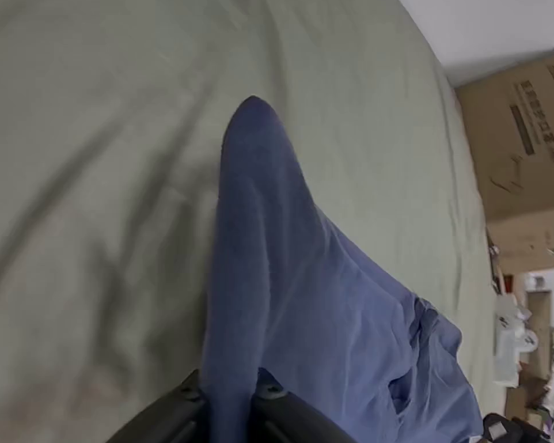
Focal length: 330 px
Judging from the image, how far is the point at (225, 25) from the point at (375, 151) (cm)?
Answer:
~21.1 cm
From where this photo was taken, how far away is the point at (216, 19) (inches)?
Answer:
~8.7 in
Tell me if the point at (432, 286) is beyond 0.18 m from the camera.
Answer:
yes
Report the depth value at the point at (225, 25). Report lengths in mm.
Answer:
~226 mm
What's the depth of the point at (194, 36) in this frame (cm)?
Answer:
~20.0 cm
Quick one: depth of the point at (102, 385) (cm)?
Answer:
~11.5 cm
